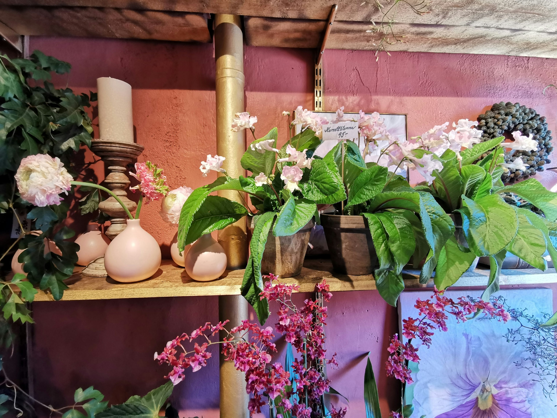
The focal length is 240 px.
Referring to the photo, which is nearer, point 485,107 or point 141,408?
point 141,408

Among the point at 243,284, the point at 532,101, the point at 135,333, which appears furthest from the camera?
the point at 532,101

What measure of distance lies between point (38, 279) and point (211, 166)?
1.81 feet

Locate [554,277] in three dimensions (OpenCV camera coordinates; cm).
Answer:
(86, 21, 76)

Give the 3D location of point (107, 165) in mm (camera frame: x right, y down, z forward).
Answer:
(-565, -145, 811)

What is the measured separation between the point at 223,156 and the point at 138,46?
614 mm

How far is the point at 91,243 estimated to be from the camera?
2.60 ft

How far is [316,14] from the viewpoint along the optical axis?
82 cm

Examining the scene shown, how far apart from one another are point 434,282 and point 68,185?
3.24ft

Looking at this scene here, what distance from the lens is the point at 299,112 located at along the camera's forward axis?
657 mm

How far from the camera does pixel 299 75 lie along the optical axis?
1018 millimetres

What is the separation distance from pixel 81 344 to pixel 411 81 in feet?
5.70

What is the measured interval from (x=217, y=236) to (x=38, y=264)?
47 centimetres

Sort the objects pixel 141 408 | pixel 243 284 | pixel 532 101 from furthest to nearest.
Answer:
1. pixel 532 101
2. pixel 141 408
3. pixel 243 284

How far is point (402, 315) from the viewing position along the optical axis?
3.30 feet

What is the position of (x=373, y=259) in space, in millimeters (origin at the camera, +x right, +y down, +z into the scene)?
(259, 139, 667)

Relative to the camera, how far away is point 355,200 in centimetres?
62

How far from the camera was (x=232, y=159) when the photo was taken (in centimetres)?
82

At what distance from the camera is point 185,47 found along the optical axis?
972 millimetres

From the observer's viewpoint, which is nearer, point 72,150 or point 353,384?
point 72,150

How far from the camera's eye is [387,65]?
42.0 inches

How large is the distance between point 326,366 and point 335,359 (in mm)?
45

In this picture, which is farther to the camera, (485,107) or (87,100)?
(485,107)
